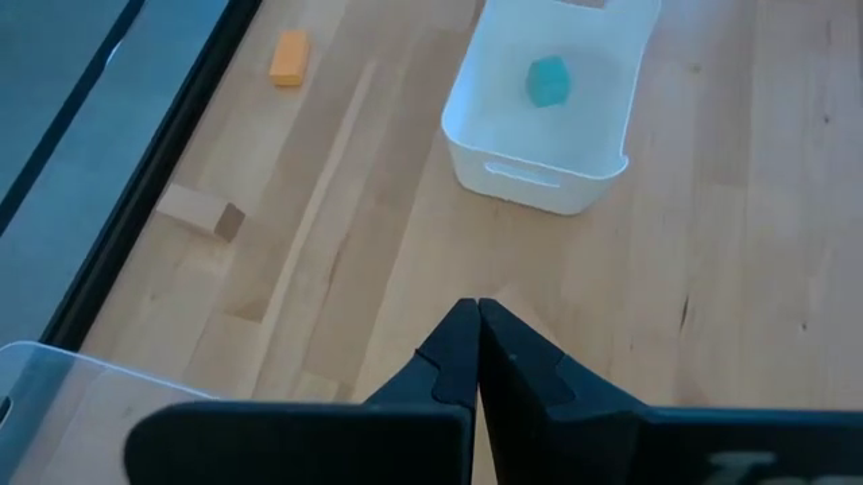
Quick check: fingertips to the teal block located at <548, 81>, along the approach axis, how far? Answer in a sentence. Counting only the direction the gripper points, the teal block located at <548, 81> is ahead of the jaw tips by 33.2 centimeters.
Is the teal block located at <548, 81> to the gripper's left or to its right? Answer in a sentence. From the hand's current position, the teal block located at <548, 81> is to the right.
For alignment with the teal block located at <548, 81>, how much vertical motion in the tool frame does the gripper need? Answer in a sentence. In tool coordinates, the vertical delta from the gripper's pointing axis to the teal block located at <548, 81> is 6.1 centimeters up.
